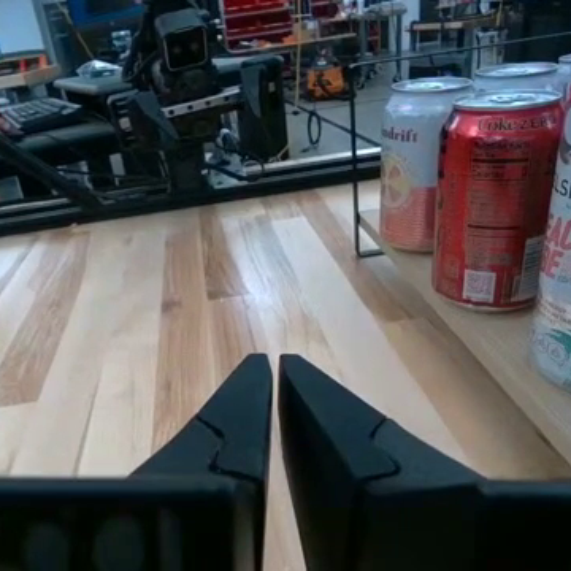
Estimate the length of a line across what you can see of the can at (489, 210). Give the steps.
True size: about 12.4 cm
Endpoints: (475, 307), (508, 91)
Size in the image = sqrt((508 - 475)^2 + (307 - 91)^2) = 219 px
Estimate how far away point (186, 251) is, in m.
0.58
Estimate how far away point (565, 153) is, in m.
0.21
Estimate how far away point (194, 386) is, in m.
0.36
